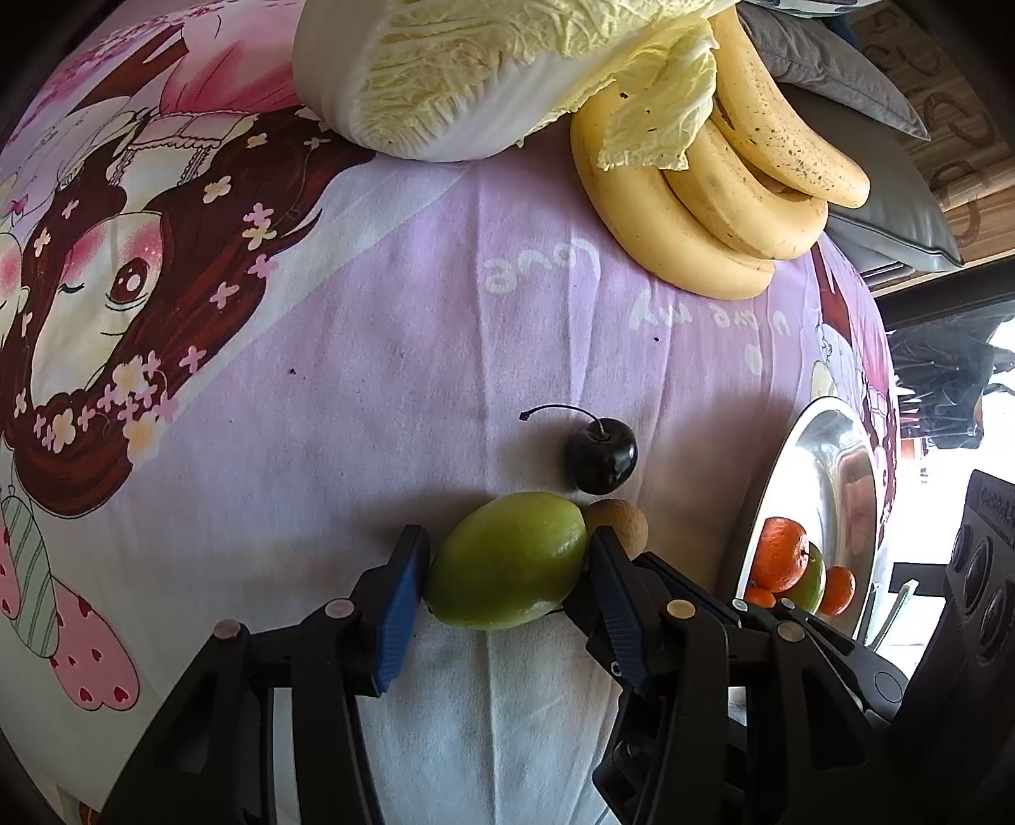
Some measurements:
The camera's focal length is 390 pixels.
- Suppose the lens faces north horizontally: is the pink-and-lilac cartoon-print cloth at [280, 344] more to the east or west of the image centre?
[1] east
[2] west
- 2
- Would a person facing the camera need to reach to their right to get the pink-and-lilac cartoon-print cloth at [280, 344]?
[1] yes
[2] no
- 1
